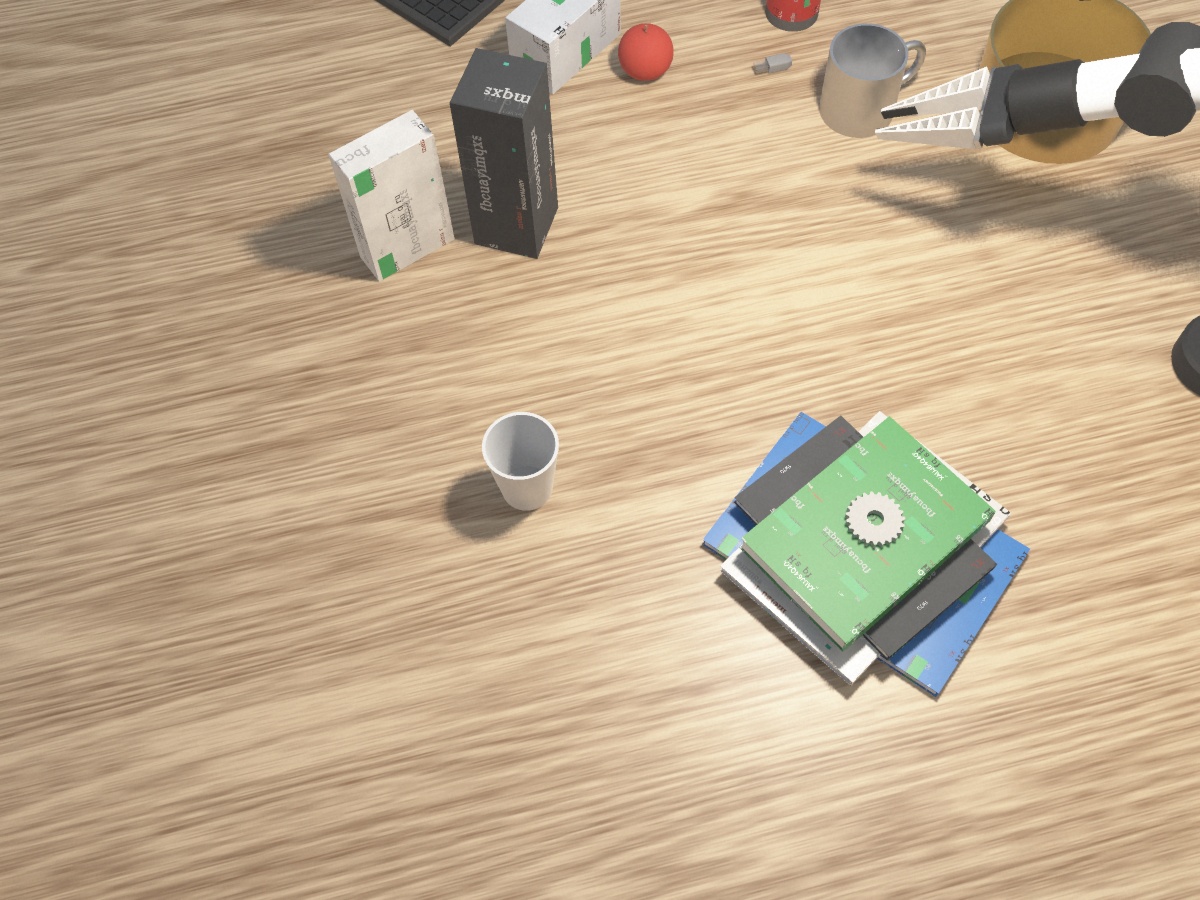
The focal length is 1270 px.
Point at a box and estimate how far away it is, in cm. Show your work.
Location: (506, 151)
Endpoints: (459, 157), (553, 149)
Size in pixels = √((553 - 459)² + (157 - 149)²) = 94 px
Real size ≈ 9.6 cm
Distance = focal length · real size / size in pixels = 1270 · 9.6 / 94 = 129.7 cm
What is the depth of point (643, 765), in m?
1.08
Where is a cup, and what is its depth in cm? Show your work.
Location: (520, 456)
Endpoints: (505, 415), (547, 500)
Size in pixels = √((547 - 505)² + (500 - 415)²) = 95 px
Real size ≈ 8.9 cm
Distance = focal length · real size / size in pixels = 1270 · 8.9 / 95 = 119.0 cm
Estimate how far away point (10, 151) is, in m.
1.42
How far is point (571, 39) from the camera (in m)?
1.40
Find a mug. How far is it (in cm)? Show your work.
Location: (859, 96)
Endpoints: (843, 134), (887, 28)
Size in pixels = √((887 - 843)² + (134 - 28)²) = 115 px
Real size ≈ 11.9 cm
Distance = focal length · real size / size in pixels = 1270 · 11.9 / 115 = 131.4 cm
